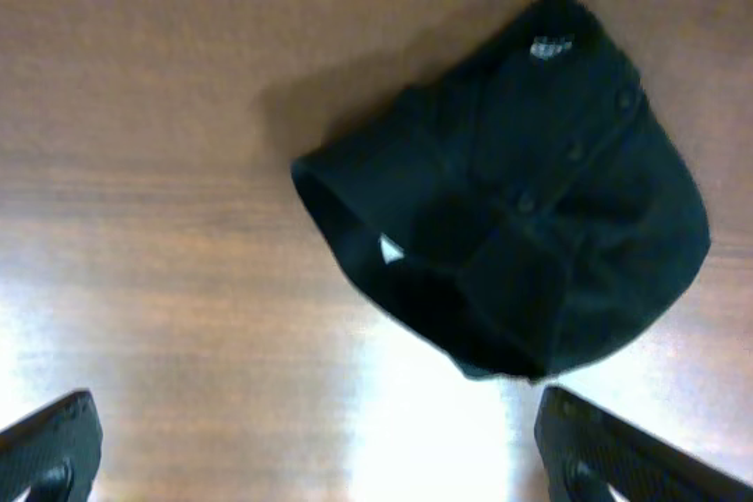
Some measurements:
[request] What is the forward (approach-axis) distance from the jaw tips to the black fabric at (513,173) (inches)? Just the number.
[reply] 7.4
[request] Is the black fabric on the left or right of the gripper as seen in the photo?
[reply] right
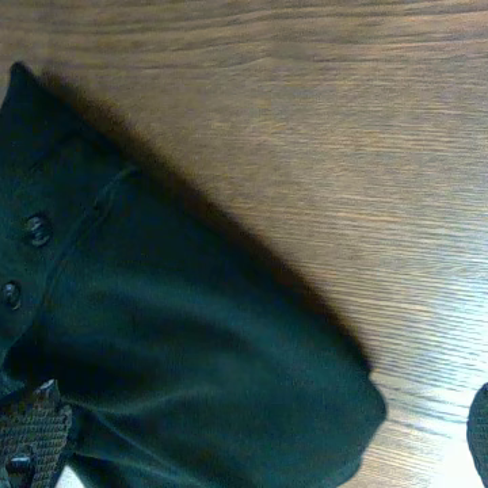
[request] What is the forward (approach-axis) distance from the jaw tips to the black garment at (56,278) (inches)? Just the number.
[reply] 3.5
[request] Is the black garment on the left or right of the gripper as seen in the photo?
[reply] left
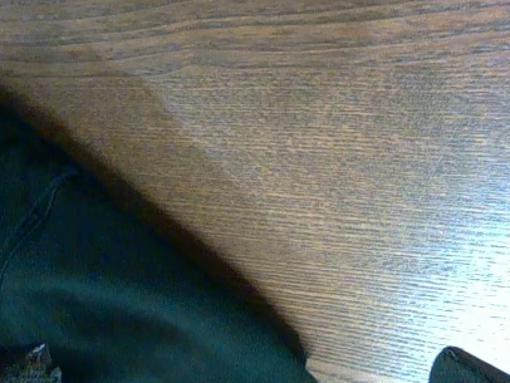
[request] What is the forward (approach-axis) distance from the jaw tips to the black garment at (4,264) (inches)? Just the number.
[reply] 3.0
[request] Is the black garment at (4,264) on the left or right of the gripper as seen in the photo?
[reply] left
